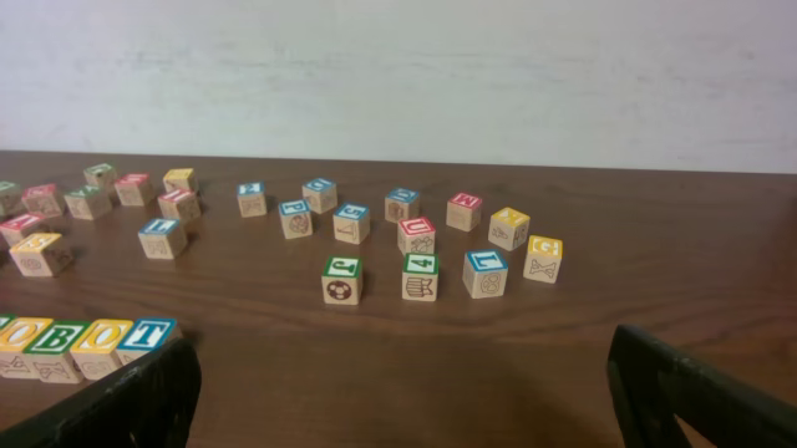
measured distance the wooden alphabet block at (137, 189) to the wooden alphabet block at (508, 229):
44 centimeters
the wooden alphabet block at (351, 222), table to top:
3 centimeters
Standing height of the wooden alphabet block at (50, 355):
3 centimeters
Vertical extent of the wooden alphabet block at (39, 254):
3 centimeters
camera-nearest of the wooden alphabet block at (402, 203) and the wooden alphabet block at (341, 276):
the wooden alphabet block at (341, 276)
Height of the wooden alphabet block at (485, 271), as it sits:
3 centimeters
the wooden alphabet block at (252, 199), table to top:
3 centimeters
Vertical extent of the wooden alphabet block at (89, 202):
3 centimeters
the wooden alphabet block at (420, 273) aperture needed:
3 centimeters
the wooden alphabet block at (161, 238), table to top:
3 centimeters
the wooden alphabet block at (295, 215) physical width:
3 centimeters
